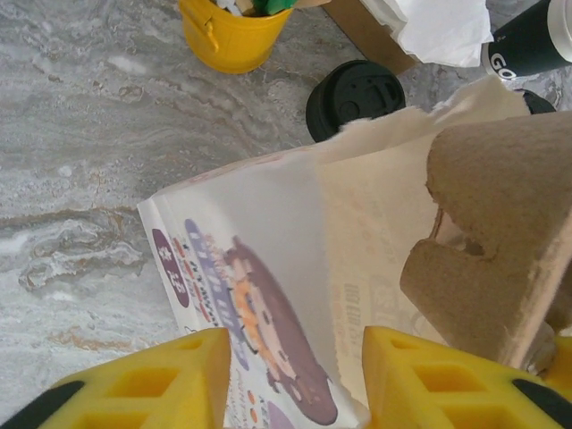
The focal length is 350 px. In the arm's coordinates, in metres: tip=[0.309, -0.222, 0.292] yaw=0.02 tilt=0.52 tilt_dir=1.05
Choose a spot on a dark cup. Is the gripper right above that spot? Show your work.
Dark cup: at (527, 45)
Where the gripper would land: (217, 248)
Error right in the picture ≈ 0.321 m
Error up in the picture ≈ 0.218 m
Picture right, in the arm's axes = (cos(yaw), sin(yaw)) = (cos(0.02), sin(0.02)) = (1.000, 0.020)
Picture up, in the arm's axes = (-sin(yaw), cos(yaw)) = (-0.020, 1.000)
Move = error right × picture right + error up × picture up = 0.321 × (1.000, 0.020) + 0.218 × (-0.020, 1.000) = (0.317, 0.224) m
Target = tip + move = (0.309, -0.222) + (0.317, 0.224) = (0.626, 0.002) m
Length of the move = √(0.317² + 0.224²) = 0.388 m
Lined up (within 0.02 m)? 0.388 ≥ 0.02, so no
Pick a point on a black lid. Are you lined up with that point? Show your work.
Black lid: at (356, 95)
Where the gripper would land: (217, 248)
Error right in the picture ≈ 0.122 m
Error up in the picture ≈ 0.147 m
Picture right, in the arm's axes = (cos(yaw), sin(yaw)) = (cos(0.02), sin(0.02)) = (1.000, 0.020)
Picture up, in the arm's axes = (-sin(yaw), cos(yaw)) = (-0.020, 1.000)
Move = error right × picture right + error up × picture up = 0.122 × (1.000, 0.020) + 0.147 × (-0.020, 1.000) = (0.119, 0.149) m
Target = tip + move = (0.309, -0.222) + (0.119, 0.149) = (0.428, -0.073) m
Length of the move = √(0.119² + 0.149²) = 0.191 m
Lined up (within 0.02 m)? 0.191 ≥ 0.02, so no
